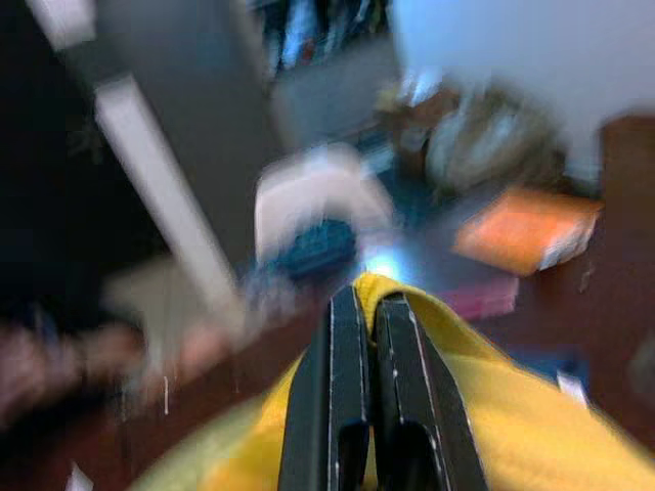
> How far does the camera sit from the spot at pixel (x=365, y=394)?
The spot at pixel (x=365, y=394) sits 7.0 centimeters from the camera.
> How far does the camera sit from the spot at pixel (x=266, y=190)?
The spot at pixel (x=266, y=190) sits 94.4 centimeters from the camera.
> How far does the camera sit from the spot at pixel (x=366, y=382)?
The spot at pixel (x=366, y=382) sits 7.2 centimeters from the camera.
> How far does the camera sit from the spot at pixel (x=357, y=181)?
The spot at pixel (x=357, y=181) sits 94.4 centimeters from the camera.
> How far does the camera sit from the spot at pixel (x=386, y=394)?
The spot at pixel (x=386, y=394) sits 7.2 centimeters from the camera.
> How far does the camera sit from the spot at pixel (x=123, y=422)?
The spot at pixel (x=123, y=422) sits 49.5 centimeters from the camera.
